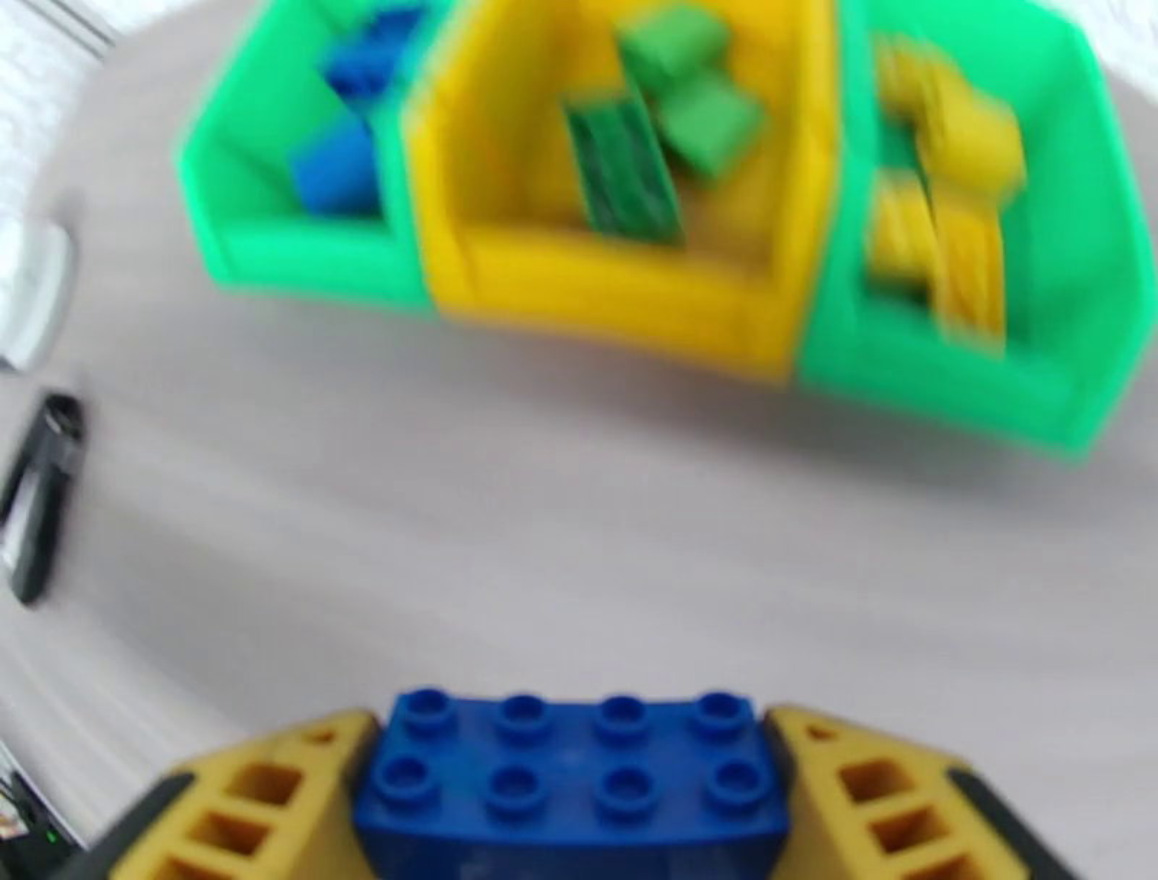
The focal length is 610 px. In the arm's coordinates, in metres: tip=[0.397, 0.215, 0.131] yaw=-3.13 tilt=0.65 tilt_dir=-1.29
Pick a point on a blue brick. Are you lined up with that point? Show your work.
Blue brick: at (573, 760)
Where the gripper would land, going straight down: (588, 743)
Gap right in the image ≈ 0.003 m
Gap up in the image ≈ 0.007 m (as if seen from straight overhead; perspective puts the point's pixel below the landing spot)
Image right, in the arm's axes = (cos(yaw), sin(yaw)) = (cos(-3.13), sin(-3.13)) = (-1.000, -0.012)
Image up, in the arm's axes = (-sin(yaw), cos(yaw)) = (0.012, -1.000)
Move = gap right × image right + gap up × image up = 0.003 × (-1.000, -0.012) + 0.007 × (0.012, -1.000) = (-0.003, -0.007) m
New position = tip + move = (0.397, 0.215) + (-0.003, -0.007) = (0.394, 0.208) m
Distance to move = √((-0.003)² + (-0.007)²) = 0.008 m
Lined up (within 0.02 m)? 0.008 < 0.02, so yes
